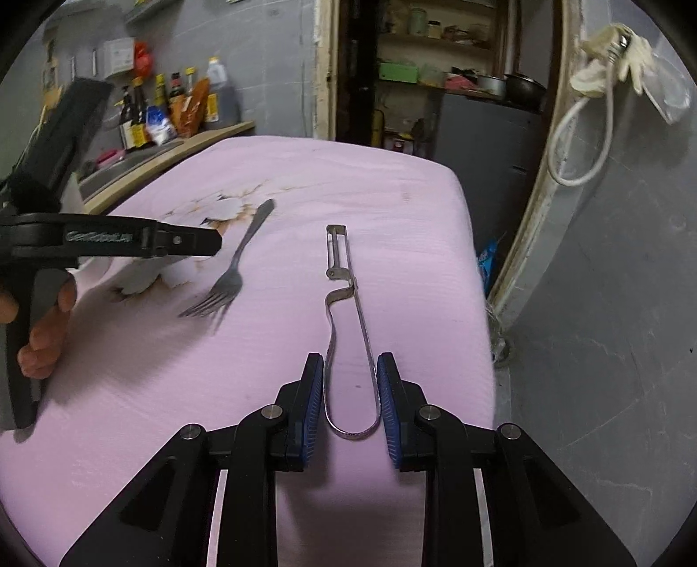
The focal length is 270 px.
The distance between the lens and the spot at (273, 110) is 69.3 centimetres.
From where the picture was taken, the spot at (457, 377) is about 12.8 centimetres away.
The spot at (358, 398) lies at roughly 12.2 centimetres from the camera.
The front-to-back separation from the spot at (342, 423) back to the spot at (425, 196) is 17.1 centimetres.
